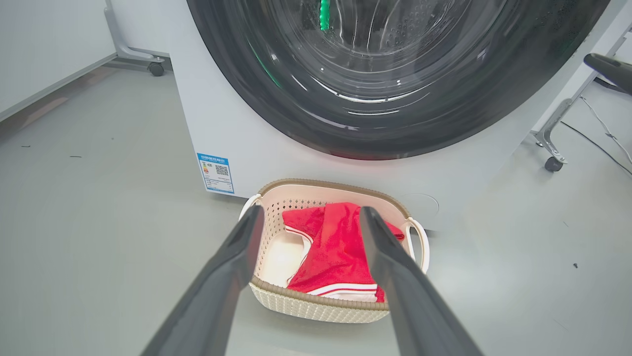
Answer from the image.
how far away is pixel (376, 136) from the camera in this shot
(in cm) 37.1
Which of pixel (501, 314) and pixel (144, 162) is at the front, depth-wise? pixel (501, 314)
Tell me the distance between the camera and pixel (187, 163). (in cm) 66.0
Which one is farther, camera-wise: pixel (581, 343) or pixel (67, 313)? pixel (581, 343)
